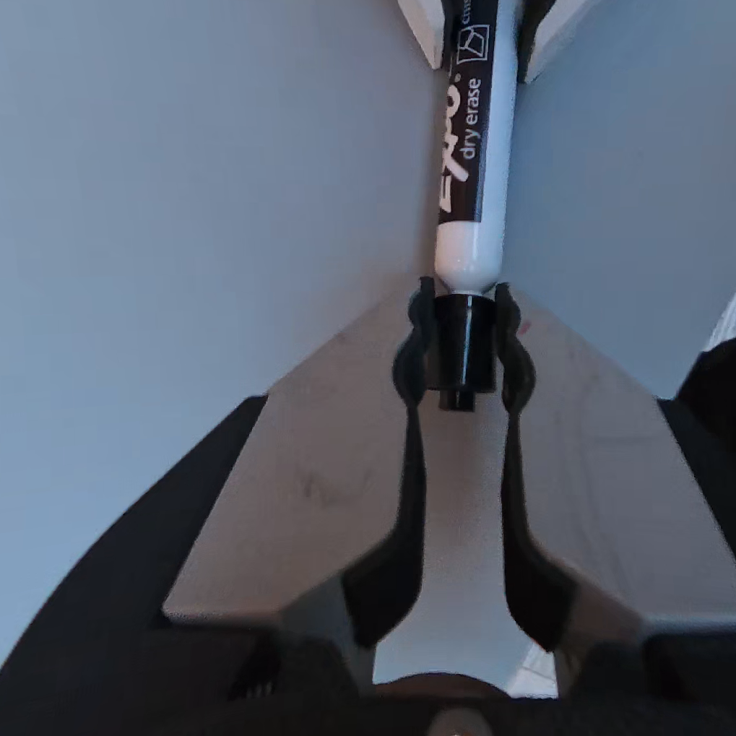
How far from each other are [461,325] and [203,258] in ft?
0.233

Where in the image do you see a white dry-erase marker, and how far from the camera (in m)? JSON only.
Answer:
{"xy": [475, 135], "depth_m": 0.132}

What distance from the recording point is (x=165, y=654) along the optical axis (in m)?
0.067

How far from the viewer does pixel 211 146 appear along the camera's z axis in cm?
15.6

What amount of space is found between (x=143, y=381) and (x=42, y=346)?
2.5cm

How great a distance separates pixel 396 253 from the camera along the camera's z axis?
0.160 m

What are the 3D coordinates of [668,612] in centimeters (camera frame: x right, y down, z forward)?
(3.3, 2.7, 6.1)

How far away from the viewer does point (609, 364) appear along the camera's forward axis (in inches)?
3.80

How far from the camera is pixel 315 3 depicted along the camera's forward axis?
0.150 meters

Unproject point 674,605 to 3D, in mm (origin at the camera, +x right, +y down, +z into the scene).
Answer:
(34, 26, 61)

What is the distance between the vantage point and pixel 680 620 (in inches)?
2.35

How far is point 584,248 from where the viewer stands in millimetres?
160

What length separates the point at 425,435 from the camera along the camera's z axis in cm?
16.8
